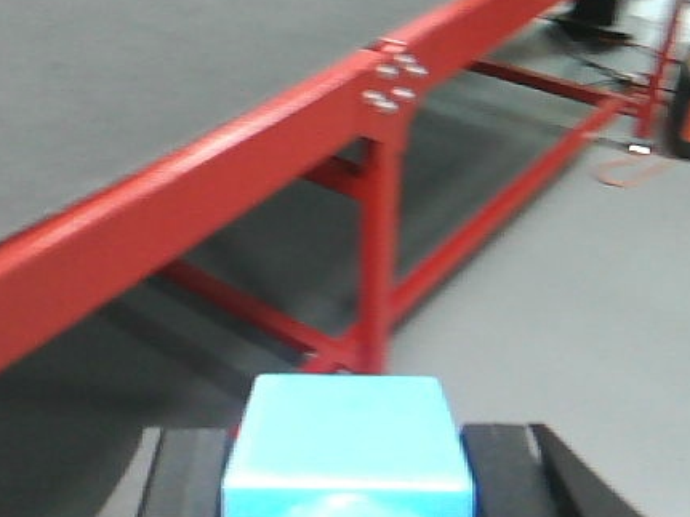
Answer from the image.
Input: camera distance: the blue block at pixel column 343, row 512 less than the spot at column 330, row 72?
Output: Yep.
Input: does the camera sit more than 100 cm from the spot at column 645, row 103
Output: Yep.
